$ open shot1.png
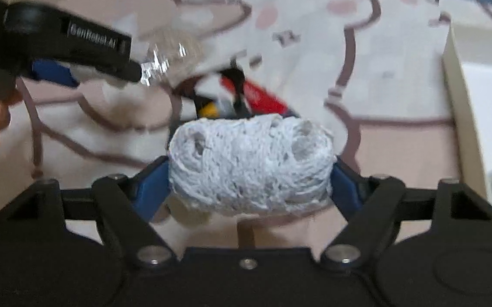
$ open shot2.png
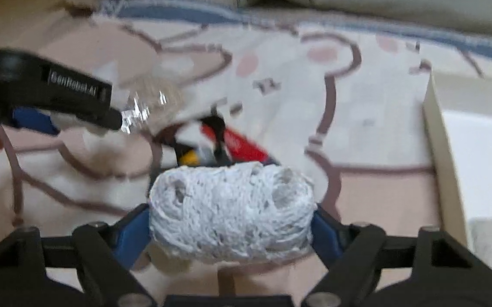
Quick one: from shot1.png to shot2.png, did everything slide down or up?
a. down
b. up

a

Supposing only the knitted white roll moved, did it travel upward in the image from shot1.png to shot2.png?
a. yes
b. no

b

